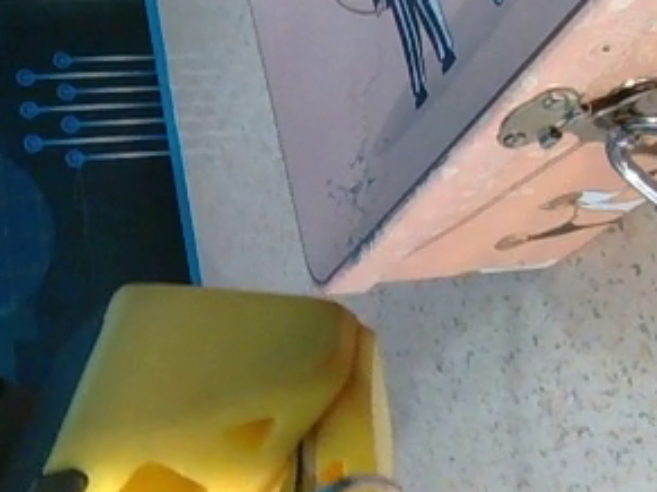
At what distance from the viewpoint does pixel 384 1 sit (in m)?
0.240

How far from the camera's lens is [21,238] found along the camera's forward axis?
81.0 centimetres

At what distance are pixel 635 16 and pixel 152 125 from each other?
770 mm

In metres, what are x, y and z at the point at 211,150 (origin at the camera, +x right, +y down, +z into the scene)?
(-0.097, -0.078, 0.721)

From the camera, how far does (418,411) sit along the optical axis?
0.419 m

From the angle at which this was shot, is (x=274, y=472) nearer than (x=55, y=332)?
Yes

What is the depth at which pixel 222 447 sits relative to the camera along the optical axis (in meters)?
0.106

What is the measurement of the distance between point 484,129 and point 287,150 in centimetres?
12.1

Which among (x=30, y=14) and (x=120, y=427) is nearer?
(x=120, y=427)

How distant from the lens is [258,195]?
0.616 m

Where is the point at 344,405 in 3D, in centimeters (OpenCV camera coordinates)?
(0.2, 1.9, 10.7)

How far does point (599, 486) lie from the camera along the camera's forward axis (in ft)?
1.006

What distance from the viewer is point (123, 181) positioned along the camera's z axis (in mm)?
866

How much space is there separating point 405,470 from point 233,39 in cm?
34.5

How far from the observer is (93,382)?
0.362 feet

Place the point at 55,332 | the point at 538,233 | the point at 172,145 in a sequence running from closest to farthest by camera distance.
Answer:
the point at 538,233 → the point at 55,332 → the point at 172,145

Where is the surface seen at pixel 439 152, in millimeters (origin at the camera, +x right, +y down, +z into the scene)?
(25, -22, 220)

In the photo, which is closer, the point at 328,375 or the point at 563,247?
the point at 328,375

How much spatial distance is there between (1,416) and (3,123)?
74.5 centimetres

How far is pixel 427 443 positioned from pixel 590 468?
11.4 centimetres

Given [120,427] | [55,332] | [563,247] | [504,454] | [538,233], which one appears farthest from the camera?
[55,332]

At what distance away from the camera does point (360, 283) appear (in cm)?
28.4

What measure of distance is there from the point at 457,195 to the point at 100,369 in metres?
0.138
